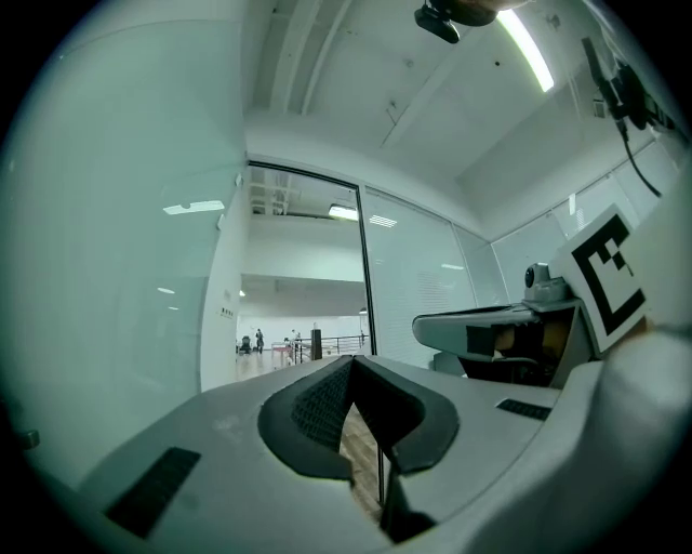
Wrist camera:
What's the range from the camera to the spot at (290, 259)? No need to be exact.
About 270cm from the camera.

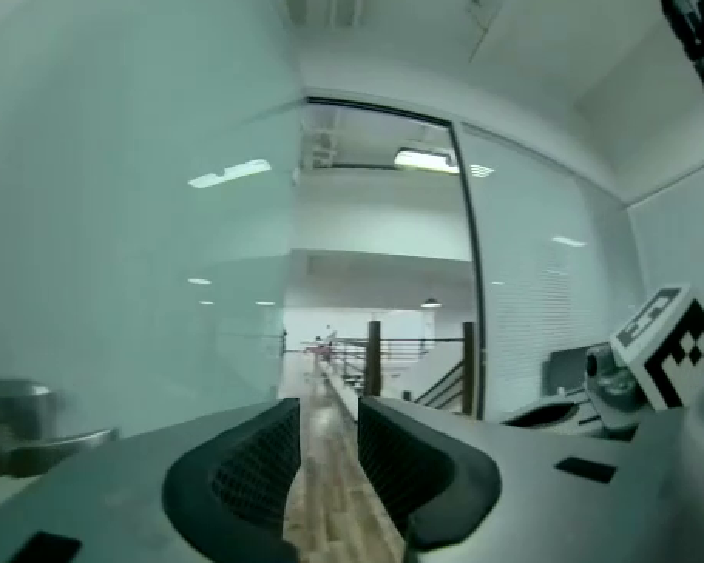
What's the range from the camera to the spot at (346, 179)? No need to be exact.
About 303cm from the camera.

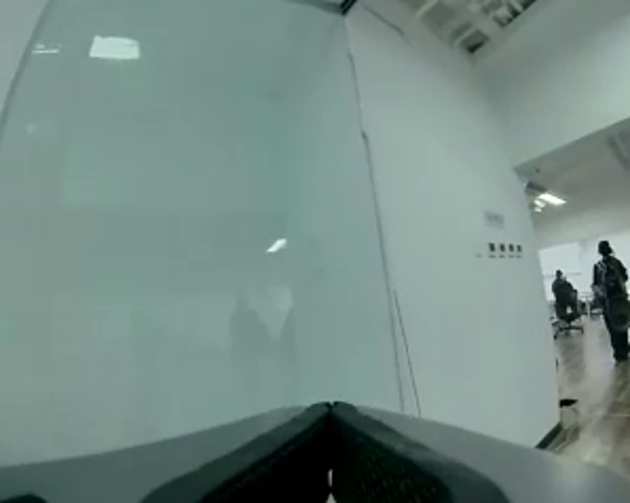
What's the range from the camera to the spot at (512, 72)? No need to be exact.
About 210cm from the camera.

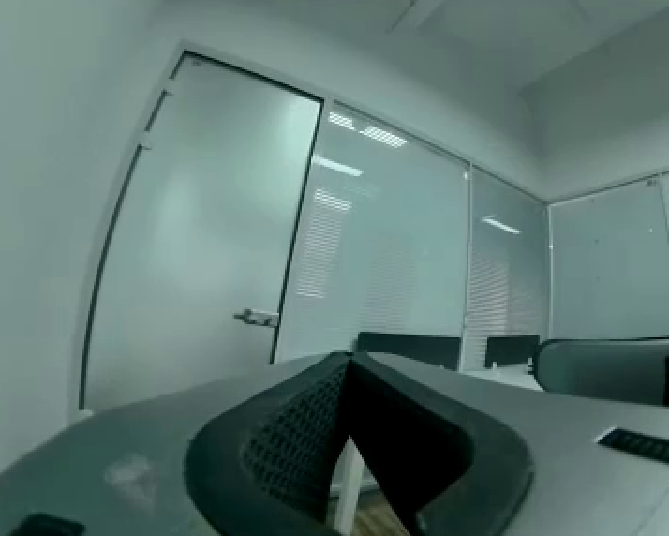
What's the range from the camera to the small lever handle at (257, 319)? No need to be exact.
About 134cm from the camera.

